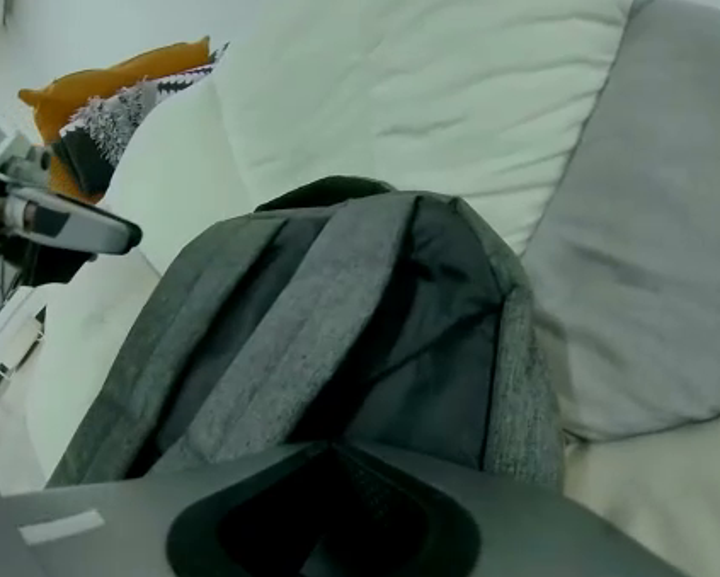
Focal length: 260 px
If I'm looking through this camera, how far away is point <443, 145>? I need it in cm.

about 18.4 cm

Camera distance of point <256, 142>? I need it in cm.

about 26.1 cm

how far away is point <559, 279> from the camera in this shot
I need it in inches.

about 5.8 in

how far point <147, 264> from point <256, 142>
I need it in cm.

about 22.2 cm

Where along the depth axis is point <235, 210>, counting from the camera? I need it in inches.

about 11.7 in

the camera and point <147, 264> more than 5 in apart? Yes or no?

yes

